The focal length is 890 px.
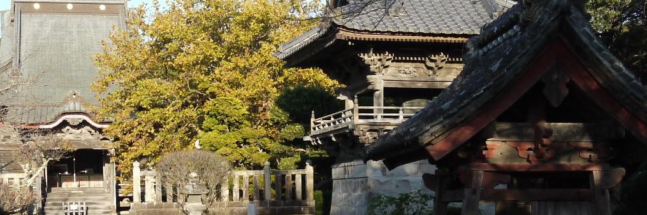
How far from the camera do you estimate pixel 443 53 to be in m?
20.7

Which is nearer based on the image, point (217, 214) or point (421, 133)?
point (421, 133)

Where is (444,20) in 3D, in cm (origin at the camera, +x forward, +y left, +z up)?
(2047, -274, 199)

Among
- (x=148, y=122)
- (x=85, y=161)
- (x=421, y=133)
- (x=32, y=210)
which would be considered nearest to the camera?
(x=421, y=133)

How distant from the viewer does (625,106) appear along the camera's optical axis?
25.5 ft

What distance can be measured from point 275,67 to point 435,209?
19772 mm

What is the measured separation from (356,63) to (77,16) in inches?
1075

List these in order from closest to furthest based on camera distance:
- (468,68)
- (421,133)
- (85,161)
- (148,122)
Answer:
(421,133), (468,68), (148,122), (85,161)

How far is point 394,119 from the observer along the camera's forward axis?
20.5 m

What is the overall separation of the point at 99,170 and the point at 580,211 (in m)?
35.0

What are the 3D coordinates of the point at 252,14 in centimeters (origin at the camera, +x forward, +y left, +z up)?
(2851, 228, 298)

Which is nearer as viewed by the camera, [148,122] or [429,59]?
[429,59]

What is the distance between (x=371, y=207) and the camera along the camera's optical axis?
1290cm

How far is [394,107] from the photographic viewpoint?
65.0 ft

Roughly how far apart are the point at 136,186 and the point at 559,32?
49.2ft

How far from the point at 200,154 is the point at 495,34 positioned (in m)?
11.5

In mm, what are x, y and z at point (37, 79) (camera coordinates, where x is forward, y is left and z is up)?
(39180, 12813, 1275)

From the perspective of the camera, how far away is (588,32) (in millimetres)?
7806

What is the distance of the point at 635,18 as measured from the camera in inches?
632

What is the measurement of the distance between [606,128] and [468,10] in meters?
13.4

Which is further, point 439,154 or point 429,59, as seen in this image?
point 429,59

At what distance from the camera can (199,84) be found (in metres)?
28.3

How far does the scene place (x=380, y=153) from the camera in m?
8.51
